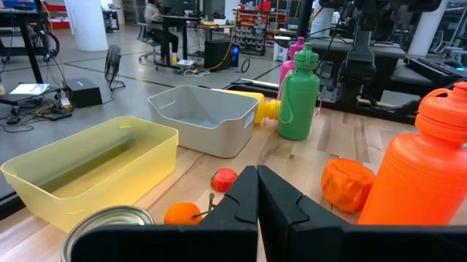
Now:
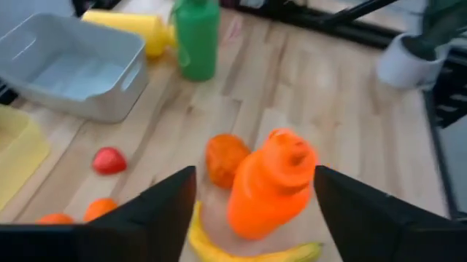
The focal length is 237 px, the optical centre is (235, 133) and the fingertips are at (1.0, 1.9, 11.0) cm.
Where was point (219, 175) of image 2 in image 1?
[347, 187]
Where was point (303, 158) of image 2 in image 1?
out of view
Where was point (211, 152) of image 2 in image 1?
[333, 170]
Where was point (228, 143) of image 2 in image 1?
[349, 161]
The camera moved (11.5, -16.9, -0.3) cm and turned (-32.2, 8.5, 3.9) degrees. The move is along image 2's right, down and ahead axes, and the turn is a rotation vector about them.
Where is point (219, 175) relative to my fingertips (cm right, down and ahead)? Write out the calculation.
Match in image 1: (347, 187)
Lens distortion: small
Without the rotation = (347, 187) rotated by (32.2, -8.5, -3.9) degrees = (308, 44)
Parallax in y = 44 - 175 = -131 px
Pixels from centre = 44 - 133 = -89 px
Depth = (focal length · move down - pixels from centre · move ahead) / parallax = (237 · (-16.9) - (-89) · (-0.3)) / (-131) = (-4005.3 - 26.7) / (-131) = -4032 / (-131) = 30.8 cm
Right of the camera = (x - centre x) · depth / focal length = (219 - 235) · 30.8 / 237 = -2.1 cm
Down from the camera = (y - centre y) · depth / focal length = (175 - 133) · 30.8 / 237 = 5.5 cm
From the fingertips = (right, down, depth) - fingertips = (-2.1, 5.5, 30.8) - (1.0, 1.9, 11.0) = (-3.1, 3.6, 19.8) cm
If I closed now, would that point be between the fingertips? no
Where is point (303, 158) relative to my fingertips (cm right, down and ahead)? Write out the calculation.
Match in image 1: out of view, so can't triangulate
Depth by eye ≈ 17.1 cm
Right of the camera = (x - centre x) · depth / focal length = (303 - 235) · 17.1 / 237 = 4.9 cm
Down from the camera = (y - centre y) · depth / focal length = (158 - 133) · 17.1 / 237 = 1.8 cm
From the fingertips = (right, down, depth) - fingertips = (4.9, 1.8, 17.1) - (1.0, 1.9, 11.0) = (3.9, -0.1, 6.1) cm
If I closed now, would that point be between the fingertips? no
